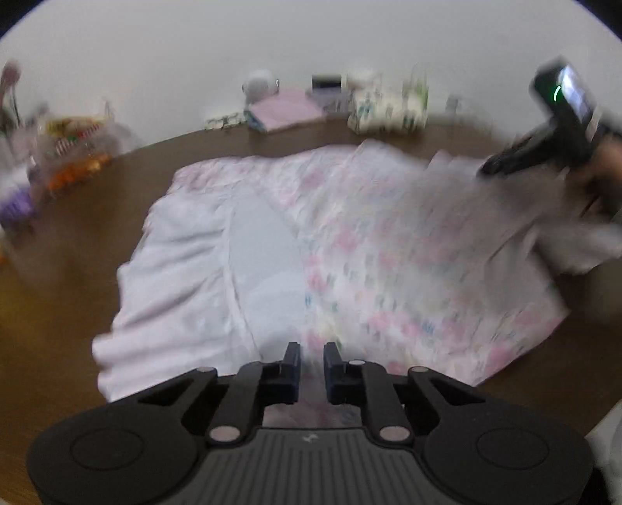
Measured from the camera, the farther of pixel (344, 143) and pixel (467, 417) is pixel (344, 143).
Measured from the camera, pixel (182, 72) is 52 cm away.
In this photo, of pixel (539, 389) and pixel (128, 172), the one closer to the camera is pixel (539, 389).
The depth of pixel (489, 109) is 66 cm.
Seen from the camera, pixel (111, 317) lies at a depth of 22 cm.
